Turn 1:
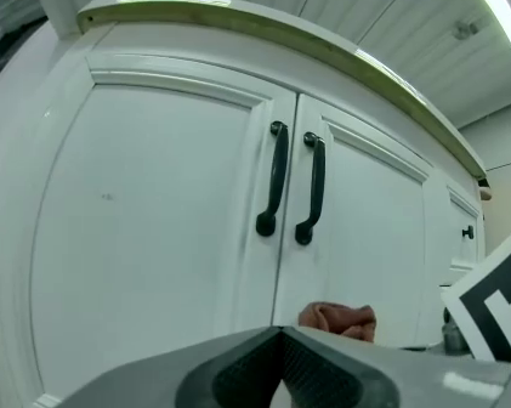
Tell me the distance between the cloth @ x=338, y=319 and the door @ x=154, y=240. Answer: 0.172m
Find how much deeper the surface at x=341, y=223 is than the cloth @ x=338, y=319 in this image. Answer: Around 0.059m deeper.
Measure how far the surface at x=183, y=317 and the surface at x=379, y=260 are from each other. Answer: Roughly 0.221m in a straight line.
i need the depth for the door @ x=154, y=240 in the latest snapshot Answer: It's roughly 0.144m from the lens.
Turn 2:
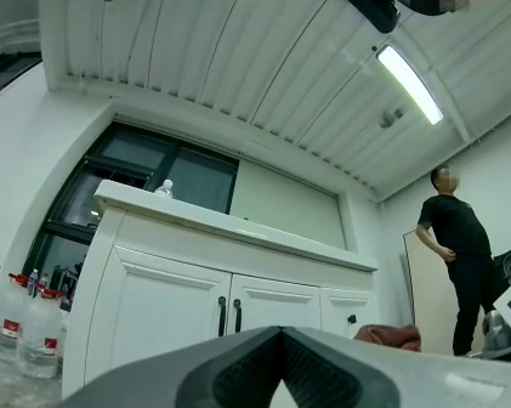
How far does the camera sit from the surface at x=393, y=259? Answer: Approximately 2.307m.
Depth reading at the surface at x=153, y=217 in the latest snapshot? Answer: Roughly 0.442m from the viewpoint.
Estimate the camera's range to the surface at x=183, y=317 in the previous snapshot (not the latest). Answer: The depth is 0.130m.
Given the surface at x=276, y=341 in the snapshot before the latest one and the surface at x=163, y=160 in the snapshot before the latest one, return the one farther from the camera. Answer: The surface at x=163, y=160 in the snapshot before the latest one is the farther one.
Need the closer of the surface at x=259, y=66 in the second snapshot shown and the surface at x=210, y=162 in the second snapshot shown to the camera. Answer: The nearer one is the surface at x=259, y=66 in the second snapshot shown.
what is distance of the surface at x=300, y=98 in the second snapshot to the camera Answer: The depth is 2.092m.
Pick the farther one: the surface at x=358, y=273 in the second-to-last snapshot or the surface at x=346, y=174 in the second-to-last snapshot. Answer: The surface at x=346, y=174 in the second-to-last snapshot is the more distant one.
